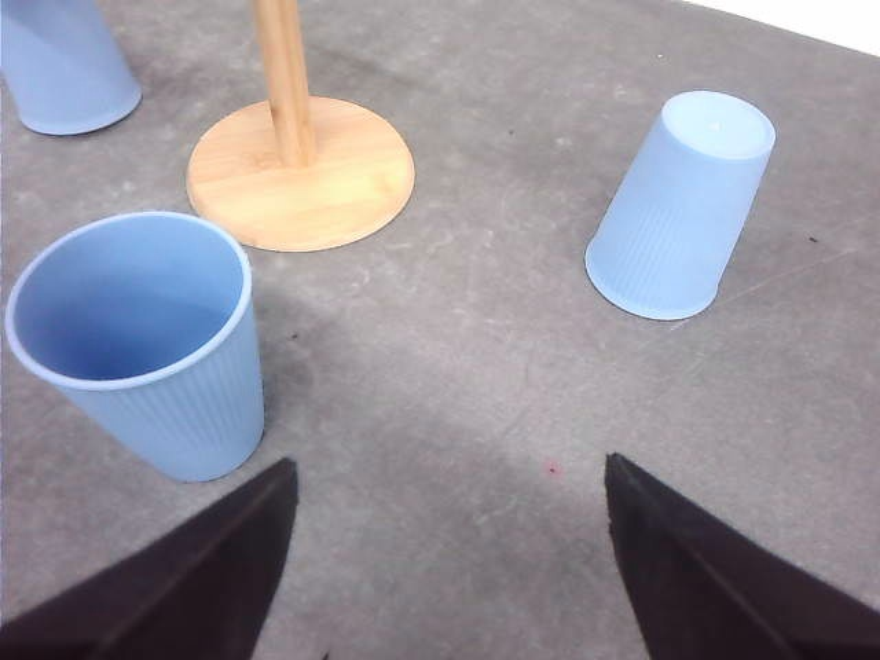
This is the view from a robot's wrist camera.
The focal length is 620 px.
Operator: Which half of the picture (left or right) would you mask so that the upright cup at (145, 345) disappears?
a) left
b) right
Robot: a
Operator: For someone behind the camera facing the same way, is the upright cup at (145, 345) on their right-hand side?
a) no
b) yes
Robot: a
